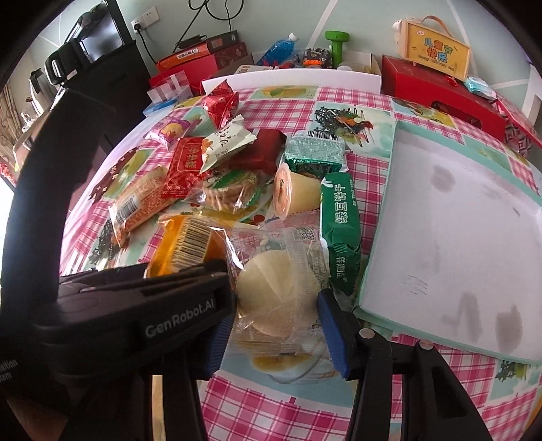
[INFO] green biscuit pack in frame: yes
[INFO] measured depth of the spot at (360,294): 11.3 cm
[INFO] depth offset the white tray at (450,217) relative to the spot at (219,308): 6.4 cm
